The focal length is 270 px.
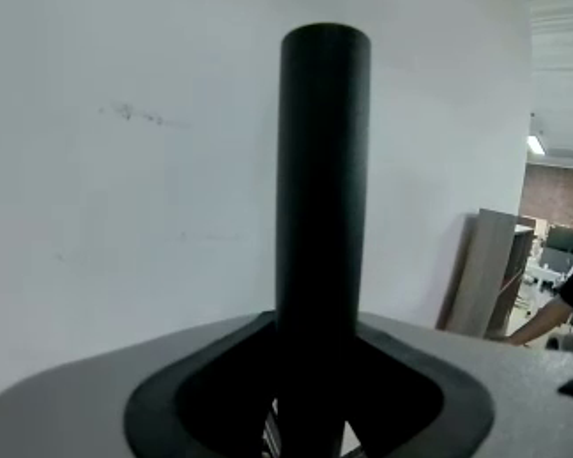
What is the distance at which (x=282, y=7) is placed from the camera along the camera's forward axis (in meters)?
0.339

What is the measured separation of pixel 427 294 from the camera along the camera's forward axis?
2.704ft

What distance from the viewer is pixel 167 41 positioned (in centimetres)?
28.1

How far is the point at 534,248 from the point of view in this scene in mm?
2668

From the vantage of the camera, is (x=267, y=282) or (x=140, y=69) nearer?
(x=140, y=69)

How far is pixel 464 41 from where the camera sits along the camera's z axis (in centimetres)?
63.4

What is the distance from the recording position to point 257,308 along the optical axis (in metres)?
0.469

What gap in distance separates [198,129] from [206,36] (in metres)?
0.133

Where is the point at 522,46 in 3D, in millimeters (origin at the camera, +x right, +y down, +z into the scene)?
(1419, -1048, 1021)

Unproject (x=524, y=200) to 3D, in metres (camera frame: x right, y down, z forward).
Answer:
(5.129, -0.445, 4.541)

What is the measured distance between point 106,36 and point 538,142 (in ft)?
19.440

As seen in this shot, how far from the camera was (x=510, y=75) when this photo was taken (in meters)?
0.932

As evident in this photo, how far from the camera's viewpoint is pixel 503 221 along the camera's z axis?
2.428ft

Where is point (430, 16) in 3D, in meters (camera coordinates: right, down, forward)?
(0.387, -0.564, 0.521)

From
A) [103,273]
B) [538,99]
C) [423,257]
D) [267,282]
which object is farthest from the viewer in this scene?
[538,99]

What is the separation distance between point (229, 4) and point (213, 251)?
0.368 metres

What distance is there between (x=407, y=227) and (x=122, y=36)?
702mm

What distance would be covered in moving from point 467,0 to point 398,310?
108.6 centimetres

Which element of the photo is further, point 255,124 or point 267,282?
point 267,282

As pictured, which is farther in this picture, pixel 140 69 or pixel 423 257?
pixel 423 257

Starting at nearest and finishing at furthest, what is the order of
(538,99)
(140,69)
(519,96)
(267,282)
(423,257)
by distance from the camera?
(140,69), (267,282), (423,257), (519,96), (538,99)

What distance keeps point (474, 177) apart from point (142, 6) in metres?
1.081

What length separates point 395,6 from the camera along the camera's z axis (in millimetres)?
452
